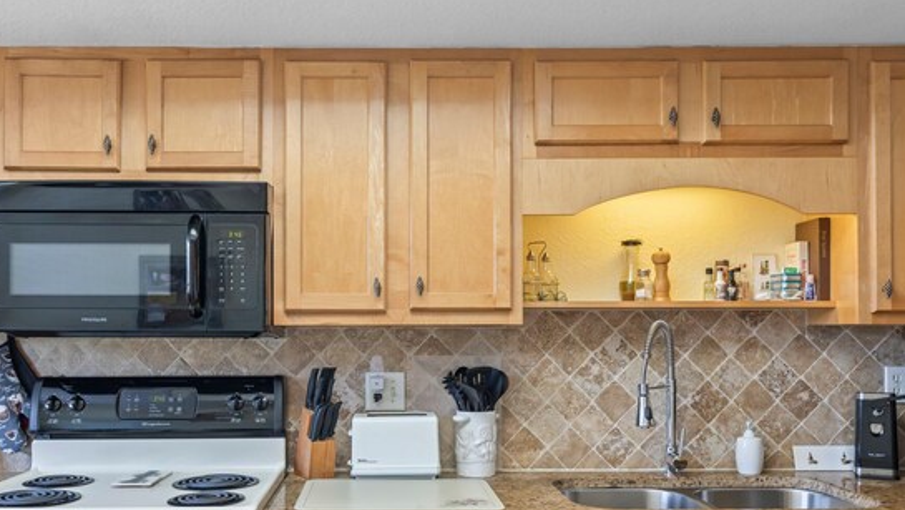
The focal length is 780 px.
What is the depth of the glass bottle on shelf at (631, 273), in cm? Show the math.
Edges: (631, 238), (628, 301)
Real span ≈ 19.8 cm
Span in pixels = √((631 − 628)² + (301 − 238)²) = 63 px
Depth = focal length × real span / span in pixels = 780 × 19.8 / 63 = 245.1 cm
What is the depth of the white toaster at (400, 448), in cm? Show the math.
Edges: (350, 444), (439, 444)
Real span ≈ 26.2 cm
Span in pixels = 439 − 350 = 89 px
Depth = focal length × real span / span in pixels = 780 × 26.2 / 89 = 229.6 cm
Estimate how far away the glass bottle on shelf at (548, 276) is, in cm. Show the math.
Edges: (546, 250), (548, 301)
Real span ≈ 15.9 cm
Span in pixels = √((548 − 546)² + (301 − 250)²) = 51 px
Depth = focal length × real span / span in pixels = 780 × 15.9 / 51 = 243.2 cm
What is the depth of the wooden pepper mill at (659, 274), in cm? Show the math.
Edges: (661, 248), (661, 301)
Real span ≈ 16.6 cm
Span in pixels = 301 − 248 = 53 px
Depth = focal length × real span / span in pixels = 780 × 16.6 / 53 = 244.3 cm
